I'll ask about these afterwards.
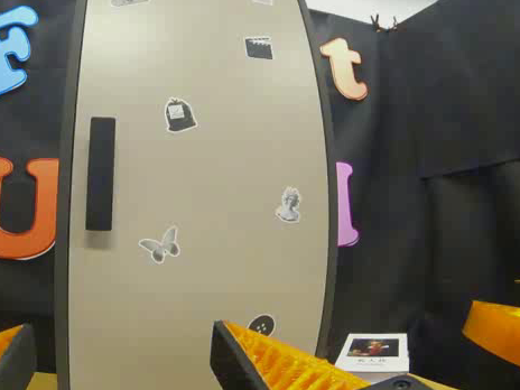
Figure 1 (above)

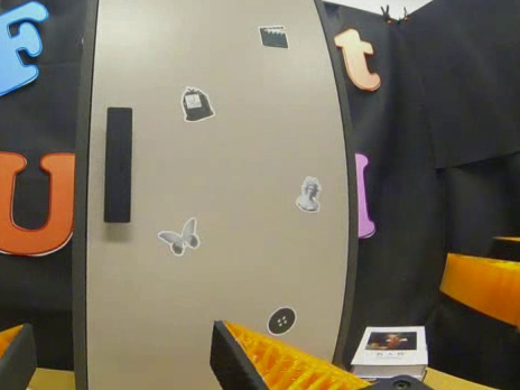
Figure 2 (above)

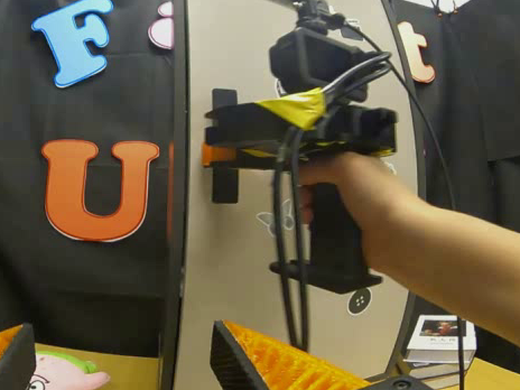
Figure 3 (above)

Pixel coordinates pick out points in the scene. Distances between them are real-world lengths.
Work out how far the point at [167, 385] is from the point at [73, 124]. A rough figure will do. About 0.76 m.
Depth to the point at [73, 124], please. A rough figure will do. About 0.83 m.
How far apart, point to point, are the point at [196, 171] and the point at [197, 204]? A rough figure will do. About 0.05 m.
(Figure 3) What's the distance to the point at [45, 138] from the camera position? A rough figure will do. About 0.81 m.
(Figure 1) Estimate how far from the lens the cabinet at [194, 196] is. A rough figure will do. About 0.45 m.
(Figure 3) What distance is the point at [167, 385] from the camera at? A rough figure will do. About 0.43 m.
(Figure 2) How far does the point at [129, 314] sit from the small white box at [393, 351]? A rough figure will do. About 0.57 m.
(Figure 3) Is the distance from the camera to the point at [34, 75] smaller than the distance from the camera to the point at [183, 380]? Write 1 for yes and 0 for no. 0
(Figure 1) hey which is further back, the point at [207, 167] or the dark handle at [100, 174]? The point at [207, 167].
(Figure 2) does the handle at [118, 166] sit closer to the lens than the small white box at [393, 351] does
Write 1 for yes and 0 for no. 1
